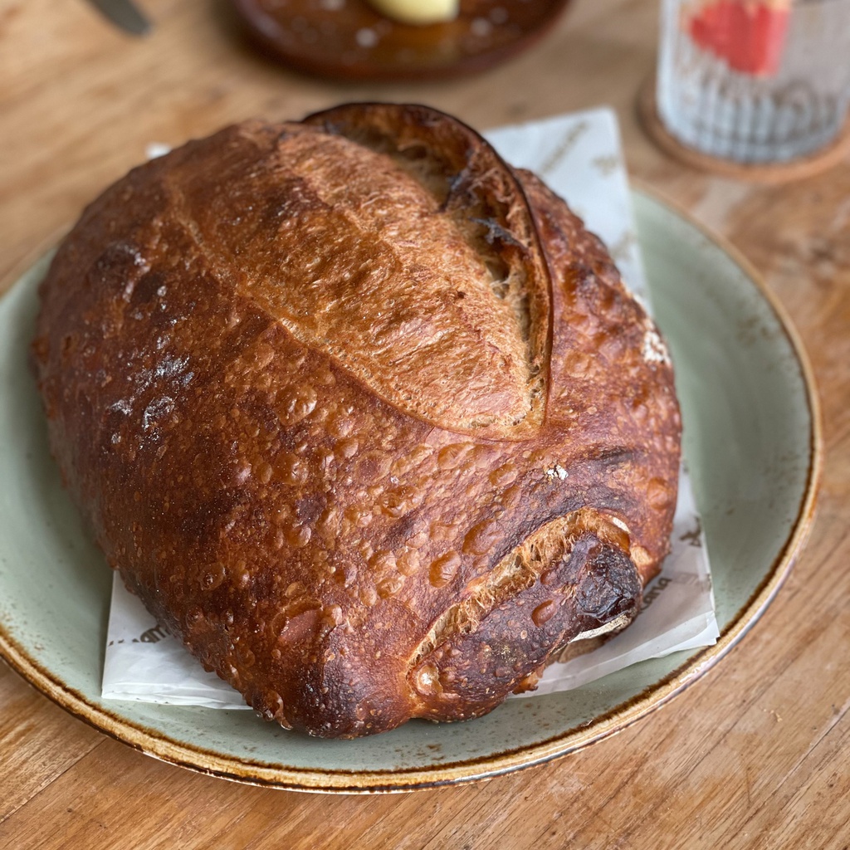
**Tell me the distance from the viewpoint to the whole bread loaf seen at x=359, y=415.
Options: 28.8 cm | 44.6 cm | 12.0 cm | 18.6 cm**
44.6 cm

**Has pixel x=143, y=441 got more than 70 cm of space between it and the camera?
Options: No | Yes**
No

**what depth is pixel x=773, y=468 at
Options: 14.0 cm | 21.6 cm | 33.2 cm | 51.0 cm**
51.0 cm

**When you look at this photo, can you tell me which of the two, pixel x=602, y=127 or pixel x=307, y=455, is positioned farther away from the camera that took it?
Options: pixel x=602, y=127 | pixel x=307, y=455**
pixel x=602, y=127

**how far is pixel x=307, y=455 from the whole bread loaf seen at x=359, y=415 in real life
Options: 1.9 cm | 3.8 cm**
1.9 cm

